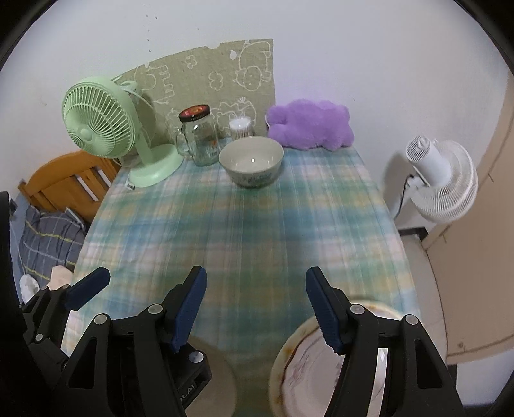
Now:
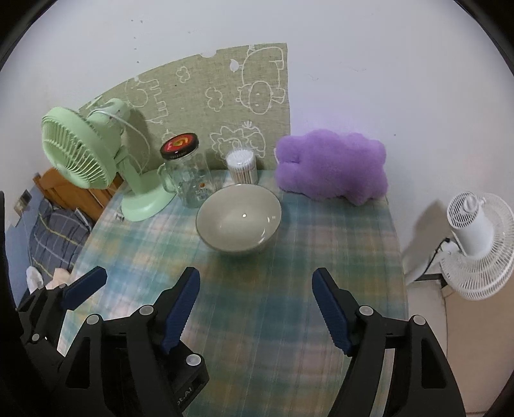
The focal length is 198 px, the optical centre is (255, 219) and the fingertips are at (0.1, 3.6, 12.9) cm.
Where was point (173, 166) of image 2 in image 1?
[190, 128]
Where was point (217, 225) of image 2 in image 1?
[233, 167]
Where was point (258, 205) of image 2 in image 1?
[263, 150]
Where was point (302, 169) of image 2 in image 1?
[289, 127]
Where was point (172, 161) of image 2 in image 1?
[189, 124]
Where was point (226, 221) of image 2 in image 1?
[239, 165]
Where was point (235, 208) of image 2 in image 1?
[246, 155]
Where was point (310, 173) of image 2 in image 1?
[296, 129]
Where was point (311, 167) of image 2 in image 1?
[295, 125]
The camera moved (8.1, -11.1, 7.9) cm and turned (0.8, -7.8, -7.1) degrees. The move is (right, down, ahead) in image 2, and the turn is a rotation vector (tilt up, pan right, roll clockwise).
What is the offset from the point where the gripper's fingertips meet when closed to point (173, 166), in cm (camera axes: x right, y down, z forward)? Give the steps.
Match in image 1: (190, 128)
Lens distortion: significant, but it mostly cancels in the depth
Without the rotation = (190, 128) rotated by (-0.8, 7.8, 7.1) degrees = (230, 129)
Shift in x = 230 - 173 = 57 px
Pixels from centre = 230 - 255 = -25 px
Depth = (focal length * move right - pixels from centre * move ahead) / shift = (198 * 8.1 - (-25) * 7.9) / 57 = (1603.8 - (-197.5)) / 57 = 1801.3 / 57 = 31.6 cm
Right of the camera: about -14.3 cm
Down from the camera: about -9.3 cm
Offset = (right, down, depth) - fingertips = (-14.3, -9.3, 31.6) - (0.1, 3.6, 12.9) = (-14.4, -12.9, 18.7) cm
Would closing now pinch that exact spot? no
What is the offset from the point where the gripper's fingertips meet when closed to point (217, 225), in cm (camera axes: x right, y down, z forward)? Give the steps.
Match in image 1: (233, 167)
Lens distortion: small
Without the rotation = (233, 167) rotated by (-0.8, 7.8, 7.1) degrees = (266, 169)
Shift in y = 169 - 225 = -56 px
Pixels from centre = 169 - 219 = -50 px
Depth = (focal length * move down - pixels from centre * move ahead) / shift = (198 * (-11.1) - (-50) * 7.9) / (-56) = (-2197.8 - (-395)) / (-56) = -1802.8 / (-56) = 32.2 cm
Right of the camera = (x - centre x) * depth / focal length = (217 - 255) * 32.2 / 198 = -6.2 cm
Down from the camera = (y - centre y) * depth / focal length = (225 - 219) * 32.2 / 198 = 1.0 cm
Offset = (right, down, depth) - fingertips = (-6.2, 1.0, 32.2) - (0.1, 3.6, 12.9) = (-6.3, -2.6, 19.3) cm
Would closing now pinch that exact spot? no
